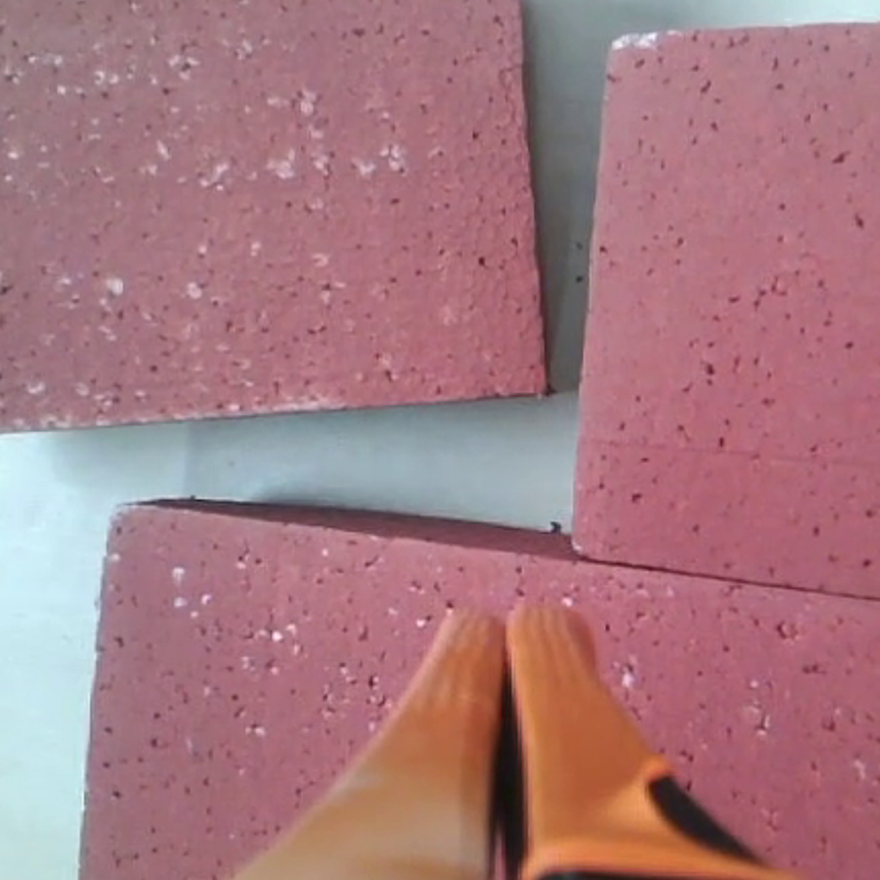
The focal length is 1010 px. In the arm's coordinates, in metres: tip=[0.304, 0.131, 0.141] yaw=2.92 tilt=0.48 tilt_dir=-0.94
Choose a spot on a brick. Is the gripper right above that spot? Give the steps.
Brick: at (160, 193)
Spot straight below the gripper: (678, 544)
Offset right in the image ≈ -0.121 m
Offset up in the image ≈ 0.076 m
Image right, in the arm's axes = (cos(yaw), sin(yaw)) = (cos(2.92), sin(2.92)) = (-0.976, 0.220)
Image up, in the arm's axes = (-sin(yaw), cos(yaw)) = (-0.220, -0.976)
Move = offset right * image right + offset up * image up = -0.121 * (-0.976, 0.220) + 0.076 * (-0.220, -0.976) = (0.101, -0.101) m
Goal = tip + move = (0.304, 0.131) + (0.101, -0.101) = (0.405, 0.030) m
Length of the move = sqrt(0.101^2 + (-0.101)^2) = 0.143 m
Lined up (within 0.02 m)? 0.143 >= 0.02, so no
